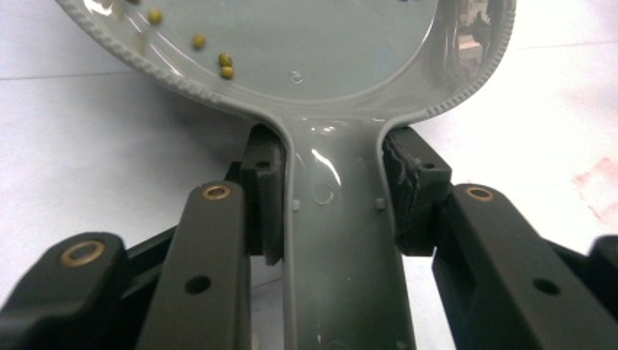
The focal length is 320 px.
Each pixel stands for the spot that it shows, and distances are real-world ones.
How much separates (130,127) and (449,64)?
0.121 metres

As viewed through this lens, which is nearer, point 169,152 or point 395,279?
point 395,279

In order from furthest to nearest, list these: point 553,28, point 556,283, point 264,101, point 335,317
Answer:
point 553,28 → point 264,101 → point 335,317 → point 556,283

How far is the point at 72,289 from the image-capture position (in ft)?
0.160

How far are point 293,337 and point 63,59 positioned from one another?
0.131m

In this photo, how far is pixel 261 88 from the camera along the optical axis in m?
0.113

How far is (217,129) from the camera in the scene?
5.12 inches

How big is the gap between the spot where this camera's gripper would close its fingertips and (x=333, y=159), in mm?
15

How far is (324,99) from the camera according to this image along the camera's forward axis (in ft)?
0.385

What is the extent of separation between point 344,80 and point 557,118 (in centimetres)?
16.0

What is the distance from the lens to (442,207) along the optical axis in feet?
0.255

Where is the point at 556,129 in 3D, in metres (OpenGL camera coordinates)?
(0.151, 0.028, -0.193)

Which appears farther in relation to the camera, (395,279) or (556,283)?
(395,279)

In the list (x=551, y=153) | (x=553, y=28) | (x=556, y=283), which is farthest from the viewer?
(x=553, y=28)

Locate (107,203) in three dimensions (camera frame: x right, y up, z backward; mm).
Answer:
(-70, -10, -108)

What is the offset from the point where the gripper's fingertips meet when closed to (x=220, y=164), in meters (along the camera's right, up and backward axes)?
(-0.040, 0.000, -0.018)

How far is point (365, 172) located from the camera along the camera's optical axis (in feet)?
0.299

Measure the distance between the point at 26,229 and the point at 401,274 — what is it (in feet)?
0.377

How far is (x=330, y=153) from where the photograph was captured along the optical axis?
93 millimetres

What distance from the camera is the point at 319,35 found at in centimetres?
12.3

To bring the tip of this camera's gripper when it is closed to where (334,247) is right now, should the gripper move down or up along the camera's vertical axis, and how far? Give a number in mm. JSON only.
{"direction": "down", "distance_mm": 23}

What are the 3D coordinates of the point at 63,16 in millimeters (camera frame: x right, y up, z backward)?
(-99, 64, -127)

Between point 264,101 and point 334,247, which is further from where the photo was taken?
point 264,101

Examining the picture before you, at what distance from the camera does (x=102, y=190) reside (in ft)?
0.359

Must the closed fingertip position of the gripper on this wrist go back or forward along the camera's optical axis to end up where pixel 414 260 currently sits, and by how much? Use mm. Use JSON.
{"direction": "forward", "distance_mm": 27}

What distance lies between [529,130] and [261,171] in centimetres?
18.0

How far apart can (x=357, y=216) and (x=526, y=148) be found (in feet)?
0.483
